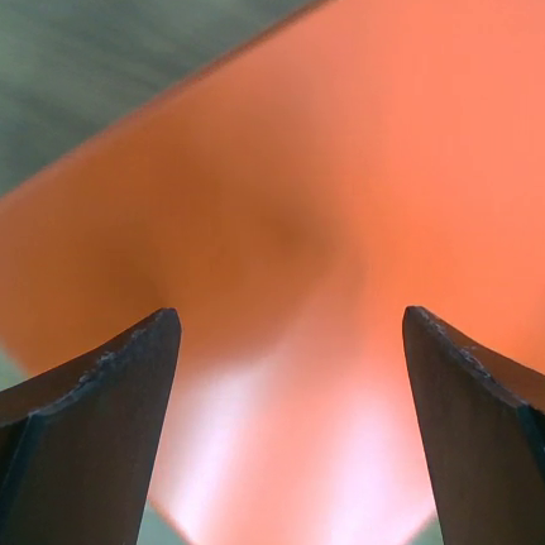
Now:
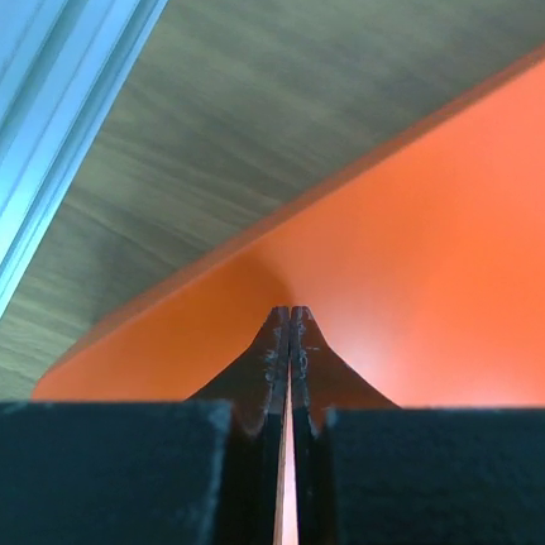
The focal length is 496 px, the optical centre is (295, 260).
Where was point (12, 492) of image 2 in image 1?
on the gripper
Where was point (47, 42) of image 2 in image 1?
out of view
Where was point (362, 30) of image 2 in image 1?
out of view
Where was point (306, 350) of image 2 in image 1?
on the gripper
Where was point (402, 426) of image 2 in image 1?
on the gripper
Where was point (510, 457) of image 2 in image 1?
on the gripper
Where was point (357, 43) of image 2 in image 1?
out of view
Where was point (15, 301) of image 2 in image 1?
out of view
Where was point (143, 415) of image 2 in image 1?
on the gripper
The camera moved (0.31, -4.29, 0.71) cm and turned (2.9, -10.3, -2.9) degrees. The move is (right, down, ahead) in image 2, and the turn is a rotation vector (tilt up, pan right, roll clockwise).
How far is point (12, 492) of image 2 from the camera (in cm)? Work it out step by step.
Same point in image 1: it moves with the camera, so can't triangulate
Depth by eye ≈ 3.1 cm
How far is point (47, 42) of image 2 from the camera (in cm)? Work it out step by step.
Same point in image 1: out of view, so can't triangulate
Depth by eye ≈ 23.5 cm
